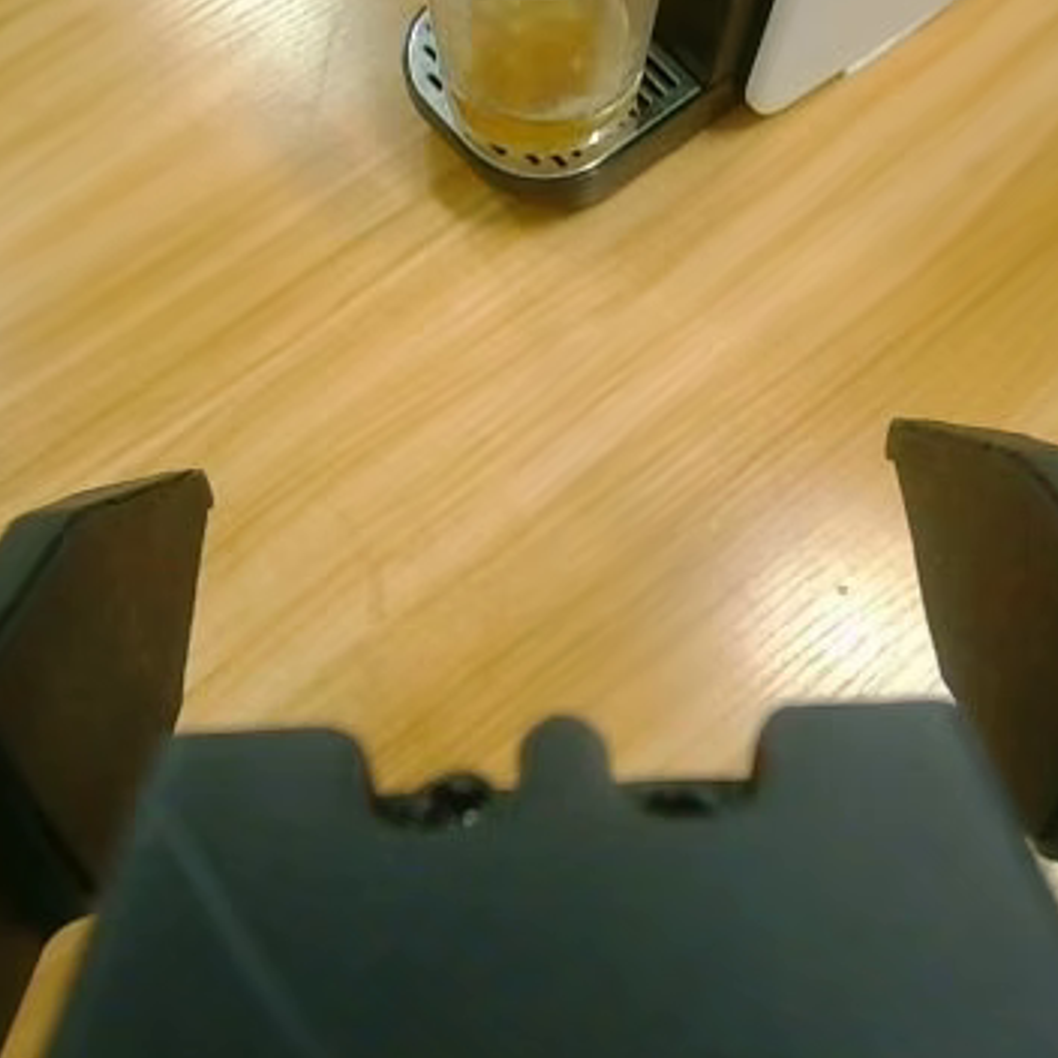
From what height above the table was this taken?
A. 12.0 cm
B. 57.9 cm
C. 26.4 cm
C.
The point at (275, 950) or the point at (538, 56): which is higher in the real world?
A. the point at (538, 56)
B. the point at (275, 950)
B.
